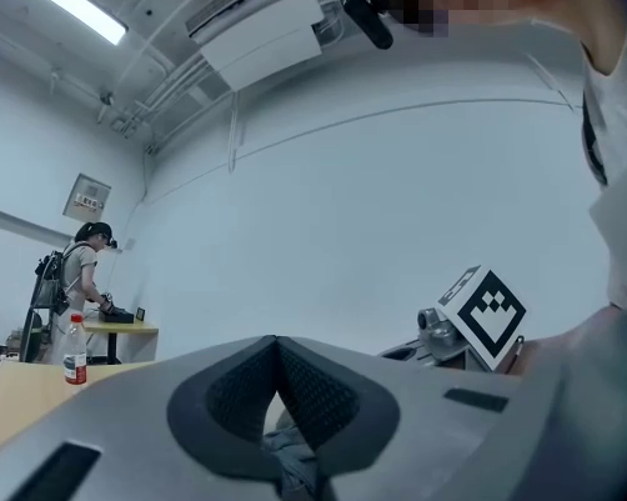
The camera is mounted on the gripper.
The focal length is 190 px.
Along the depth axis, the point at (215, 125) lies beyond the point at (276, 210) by 2 ft.
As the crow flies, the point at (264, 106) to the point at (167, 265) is 6 ft.
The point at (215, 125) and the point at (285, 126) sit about 3 ft from each other.
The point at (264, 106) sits 5 ft from the camera.
